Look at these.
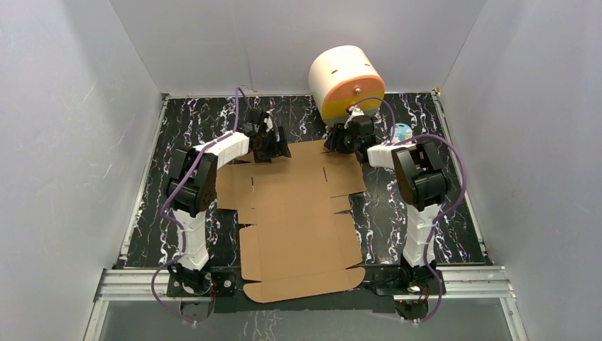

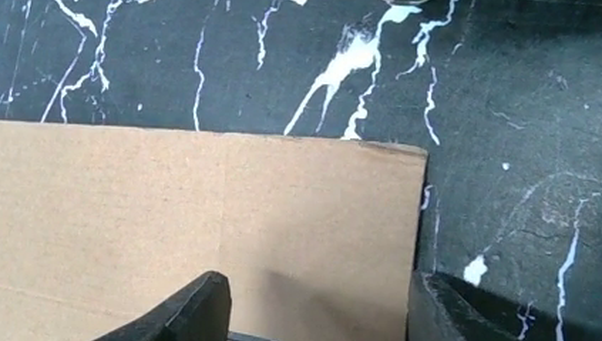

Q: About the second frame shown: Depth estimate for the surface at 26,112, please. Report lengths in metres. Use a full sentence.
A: The photo places the surface at 26,112 at a depth of 0.230 metres.
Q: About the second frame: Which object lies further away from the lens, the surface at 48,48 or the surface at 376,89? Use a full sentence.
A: Ranking the surface at 48,48 and the surface at 376,89 by depth, the farther comes out as the surface at 48,48.
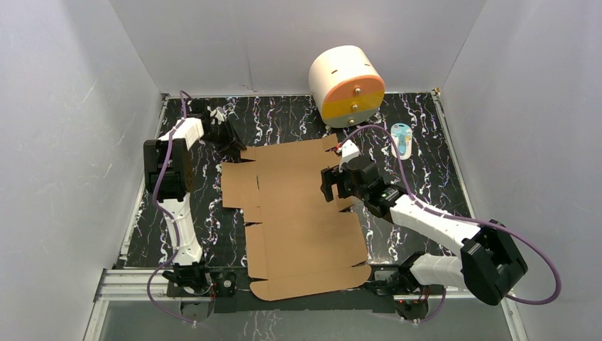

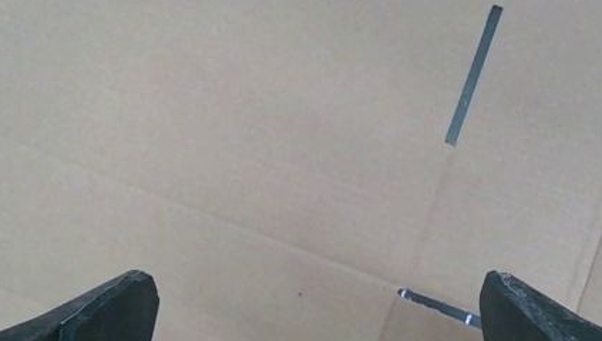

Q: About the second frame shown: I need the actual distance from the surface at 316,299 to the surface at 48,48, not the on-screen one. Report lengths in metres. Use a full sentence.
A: Measured in 3D, the distance from the surface at 316,299 to the surface at 48,48 is 0.136 metres.
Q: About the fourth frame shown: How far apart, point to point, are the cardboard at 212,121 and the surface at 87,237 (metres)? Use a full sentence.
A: The Euclidean distance from the cardboard at 212,121 to the surface at 87,237 measures 0.072 metres.
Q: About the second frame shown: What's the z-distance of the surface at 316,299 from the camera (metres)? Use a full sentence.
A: The estimated depth of the surface at 316,299 from the camera is 0.165 metres.
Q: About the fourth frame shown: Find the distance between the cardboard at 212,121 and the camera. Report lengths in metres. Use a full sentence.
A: From the look of it, the cardboard at 212,121 is 0.263 metres from the camera.
